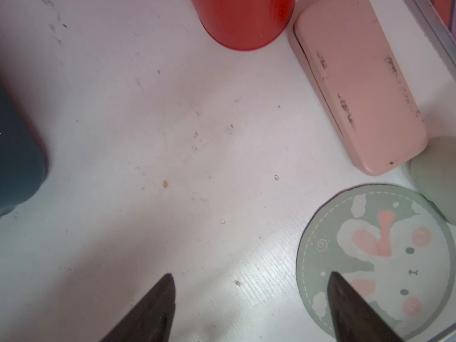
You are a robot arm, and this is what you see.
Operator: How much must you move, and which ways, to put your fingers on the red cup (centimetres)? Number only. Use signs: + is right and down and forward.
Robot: (-1.0, -11.8, 13.8)
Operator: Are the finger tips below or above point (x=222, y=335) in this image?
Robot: above
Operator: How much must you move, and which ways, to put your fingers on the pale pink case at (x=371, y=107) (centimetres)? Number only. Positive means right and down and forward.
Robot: (11.1, -4.7, 13.9)
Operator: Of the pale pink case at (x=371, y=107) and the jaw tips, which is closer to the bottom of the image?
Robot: the jaw tips
